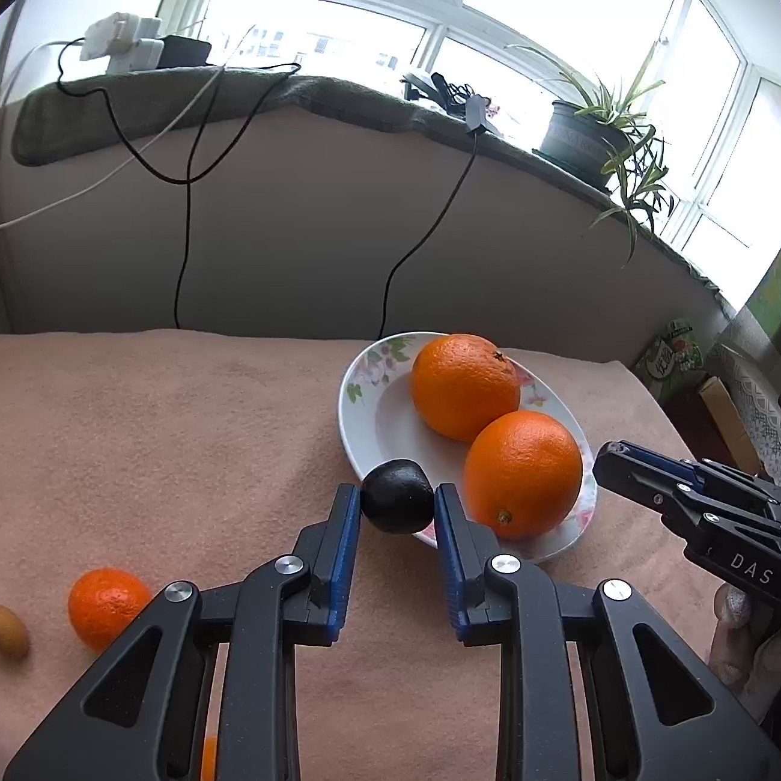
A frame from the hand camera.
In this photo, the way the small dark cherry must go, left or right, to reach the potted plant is right.
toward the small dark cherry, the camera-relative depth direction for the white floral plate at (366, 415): closer
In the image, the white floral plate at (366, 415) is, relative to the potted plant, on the left.
